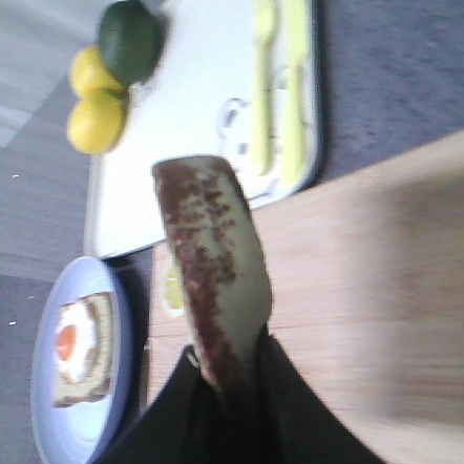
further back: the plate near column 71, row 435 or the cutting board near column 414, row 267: plate
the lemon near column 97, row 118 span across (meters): 0.077
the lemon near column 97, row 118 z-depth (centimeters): 59.2
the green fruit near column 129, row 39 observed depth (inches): 21.0
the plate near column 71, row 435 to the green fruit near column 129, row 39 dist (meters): 0.426
